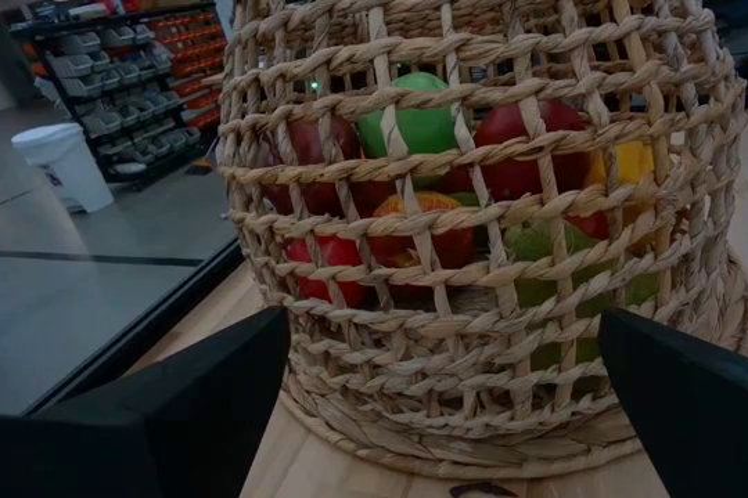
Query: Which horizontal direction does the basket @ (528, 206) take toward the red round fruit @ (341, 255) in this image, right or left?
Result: Left.
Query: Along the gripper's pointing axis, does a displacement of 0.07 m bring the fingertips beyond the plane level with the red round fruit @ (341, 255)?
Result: Nope.
